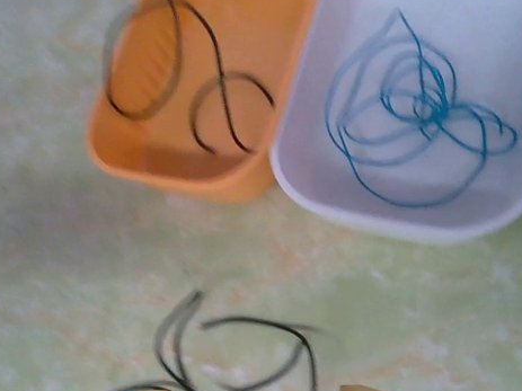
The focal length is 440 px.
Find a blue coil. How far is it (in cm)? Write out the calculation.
Location: (427, 107)
Edges: (353, 173), (456, 78)
Size in the image = √((456 - 353)² + (173 - 78)²) = 140 px
Real size ≈ 10.8 cm
Depth = focal length · real size / size in the image = 440 · 10.8 / 140 = 33.9 cm
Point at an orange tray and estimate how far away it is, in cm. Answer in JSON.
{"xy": [165, 85], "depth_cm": 41.7}
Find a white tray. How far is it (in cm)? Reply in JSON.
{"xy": [503, 21], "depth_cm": 33.4}
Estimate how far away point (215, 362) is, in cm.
33.5
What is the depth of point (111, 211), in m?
0.406
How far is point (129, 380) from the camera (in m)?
0.353
